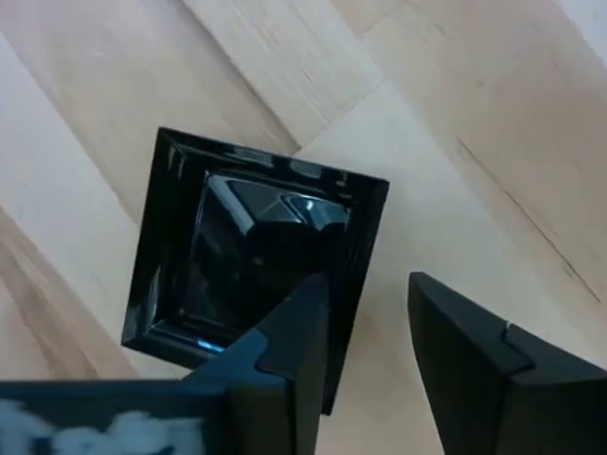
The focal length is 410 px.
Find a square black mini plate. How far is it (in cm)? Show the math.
Pixel: (262, 219)
Opposite edges: (139, 241), (360, 296)
Size in the image = sqrt((360 - 139)^2 + (296 - 241)^2) = 228 px
Physical size: about 6.3 cm
Depth = focal length * physical size / size in the image = 410 * 6.3 / 228 = 11.3 cm
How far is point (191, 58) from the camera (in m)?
0.122
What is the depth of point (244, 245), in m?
0.116
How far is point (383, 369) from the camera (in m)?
0.118
